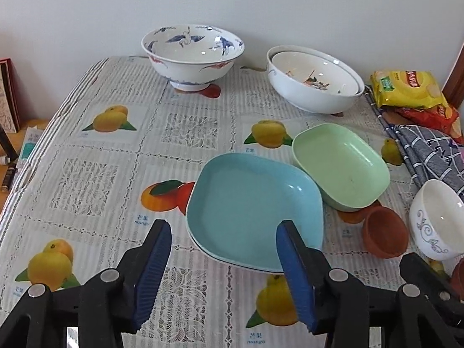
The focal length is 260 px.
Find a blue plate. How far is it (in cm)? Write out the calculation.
Location: (243, 195)
Edges: (190, 196), (323, 230)
Size in the image = √((323 − 190)² + (230 − 196)²) = 137 px
Physical size ≈ 14.6 cm
Depth = focal length × physical size ÷ size in the image = 260 × 14.6 ÷ 137 = 27.7 cm
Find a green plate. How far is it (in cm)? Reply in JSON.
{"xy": [352, 174], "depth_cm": 35.7}
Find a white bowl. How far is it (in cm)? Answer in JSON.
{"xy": [217, 48], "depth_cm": 48.1}
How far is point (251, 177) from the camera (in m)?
0.318
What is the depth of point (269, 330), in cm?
20.7
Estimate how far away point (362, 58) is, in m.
0.536
